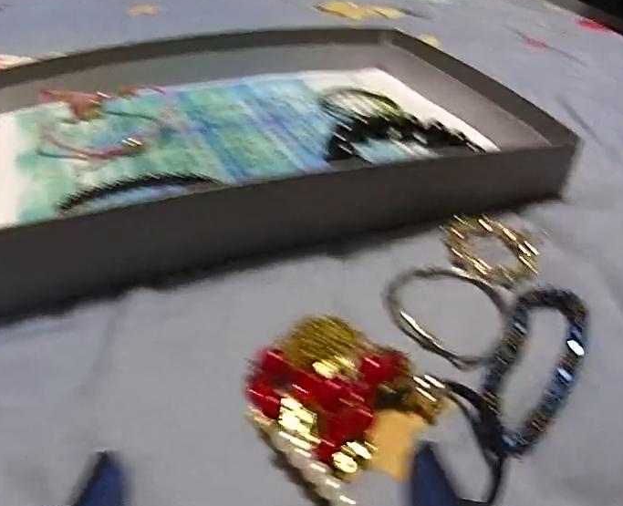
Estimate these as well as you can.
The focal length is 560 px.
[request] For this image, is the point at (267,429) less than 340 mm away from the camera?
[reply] Yes.
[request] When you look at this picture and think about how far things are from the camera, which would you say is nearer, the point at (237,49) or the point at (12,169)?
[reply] Looks like the point at (12,169).
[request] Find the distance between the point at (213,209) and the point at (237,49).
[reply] My estimate is 206 mm.
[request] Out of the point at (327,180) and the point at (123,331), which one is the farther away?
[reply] That would be the point at (327,180).
